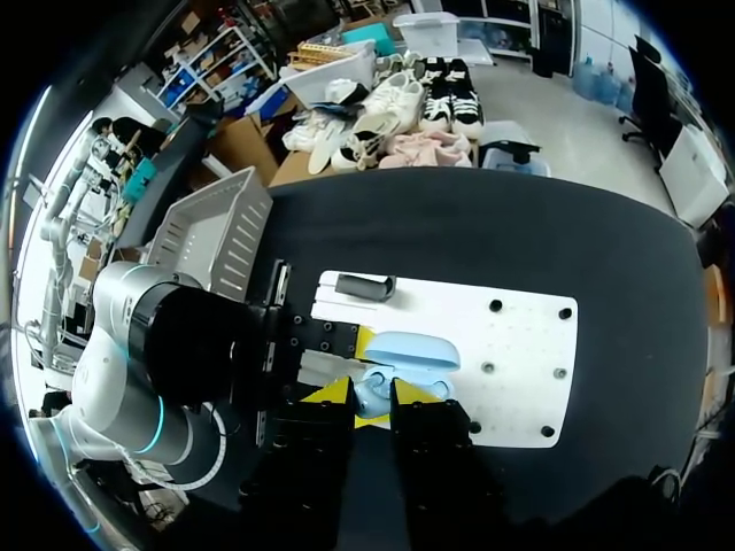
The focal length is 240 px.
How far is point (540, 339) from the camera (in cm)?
19.5
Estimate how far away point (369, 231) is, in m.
0.299
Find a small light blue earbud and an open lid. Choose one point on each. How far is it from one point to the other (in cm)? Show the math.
Small light blue earbud: at (373, 402), depth: about 10.0 cm
Open lid: at (412, 350), depth: about 10.9 cm
Gap across the image: about 2.9 cm
Depth gap = 10.9 - 10.0 = 0.9 cm
Total distance = sqrt(gap across the image^2 + depth gap^2) = sqrt(2.9^2 + 0.9^2) = 3.0 cm
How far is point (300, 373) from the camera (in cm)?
26.2
